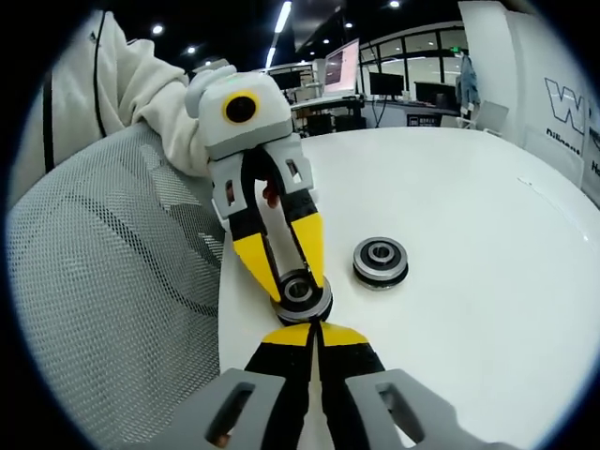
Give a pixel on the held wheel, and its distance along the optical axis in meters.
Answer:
(300,293), 0.130 meters

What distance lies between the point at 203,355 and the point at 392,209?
25.8 centimetres

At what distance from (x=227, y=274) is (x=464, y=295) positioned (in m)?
0.21

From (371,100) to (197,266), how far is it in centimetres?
254.8

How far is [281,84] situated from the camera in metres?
2.81

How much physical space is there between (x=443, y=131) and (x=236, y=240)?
78.7 centimetres

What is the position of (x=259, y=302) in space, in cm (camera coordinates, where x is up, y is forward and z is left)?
(-5.7, 14.7, 3.9)

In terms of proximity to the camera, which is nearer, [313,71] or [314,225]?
[314,225]

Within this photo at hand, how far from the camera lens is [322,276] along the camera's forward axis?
0.415 ft

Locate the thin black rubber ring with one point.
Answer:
(302,316)

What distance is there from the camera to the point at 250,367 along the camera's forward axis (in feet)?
0.20

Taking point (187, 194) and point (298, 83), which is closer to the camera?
point (187, 194)

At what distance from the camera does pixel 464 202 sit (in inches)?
8.05

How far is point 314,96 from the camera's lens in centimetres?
356.7

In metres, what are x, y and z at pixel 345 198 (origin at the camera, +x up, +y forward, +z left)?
(0.041, 0.249, -0.047)

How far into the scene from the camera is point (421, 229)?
182 millimetres

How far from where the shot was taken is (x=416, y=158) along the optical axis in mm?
336

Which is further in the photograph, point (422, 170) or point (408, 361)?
point (422, 170)

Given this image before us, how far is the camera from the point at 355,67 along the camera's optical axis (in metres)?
0.51
